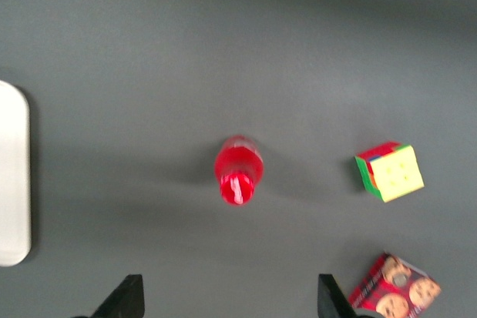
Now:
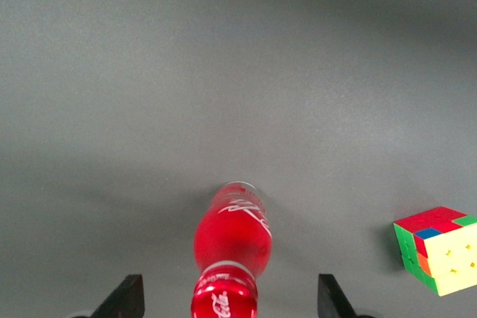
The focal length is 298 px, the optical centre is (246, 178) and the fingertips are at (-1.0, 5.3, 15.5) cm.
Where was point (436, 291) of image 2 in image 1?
[381, 198]
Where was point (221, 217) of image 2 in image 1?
[229, 151]
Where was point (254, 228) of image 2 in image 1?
[251, 156]
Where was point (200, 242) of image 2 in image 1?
[218, 166]
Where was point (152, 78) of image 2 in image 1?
[170, 62]
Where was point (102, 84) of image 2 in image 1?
[133, 70]
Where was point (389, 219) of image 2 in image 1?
[351, 153]
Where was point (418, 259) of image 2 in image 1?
[370, 178]
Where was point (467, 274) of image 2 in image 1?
[402, 185]
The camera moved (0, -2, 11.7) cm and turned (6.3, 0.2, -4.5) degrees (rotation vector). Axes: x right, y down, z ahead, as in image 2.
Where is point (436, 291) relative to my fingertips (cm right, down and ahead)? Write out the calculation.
In image 1: (381, 198)
Lens distortion: small
Without the rotation = (381, 198) rotated by (-6.3, -0.2, 4.5) degrees = (379, 242)
Parallax in x = 379 - 436 = -57 px
Pixels from centre = 379 - 246 = 133 px
Depth = (focal length * move right - pixels from centre * move ahead) / parallax = (298 * 0 - 133 * 11.7) / (-57) = (0 - 1556.1) / (-57) = -1556.1 / (-57) = 27.3 cm
Right of the camera: about 17.6 cm
Down from the camera: about 10.6 cm
From the fingertips = (right, down, depth) - fingertips = (17.6, 10.6, 27.3) - (-1.0, 5.3, 15.5) = (18.6, 5.3, 11.8) cm
Is that point where the fingertips would close? no
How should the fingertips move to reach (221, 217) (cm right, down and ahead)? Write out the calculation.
In image 1: (229, 151)
Lens distortion: small
Without the rotation = (229, 151) rotated by (-6.3, -0.2, 4.5) degrees = (229, 183)
Parallax in y = 183 - 217 = -34 px
Pixels from centre = 183 - 178 = 5 px
Depth = (focal length * move down - pixels from centre * move ahead) / parallax = (298 * (-2) - 5 * 11.7) / (-34) = (-596 - 58.5) / (-34) = -654.5 / (-34) = 19.2 cm
Right of the camera = (x - centre x) * depth / focal length = (221 - 246) * 19.2 / 298 = -1.6 cm
Down from the camera = (y - centre y) * depth / focal length = (217 - 178) * 19.2 / 298 = 2.5 cm
From the fingertips = (right, down, depth) - fingertips = (-1.6, 2.5, 19.2) - (-1.0, 5.3, 15.5) = (-0.6, -2.8, 3.7) cm
Is that point where the fingertips would close? no
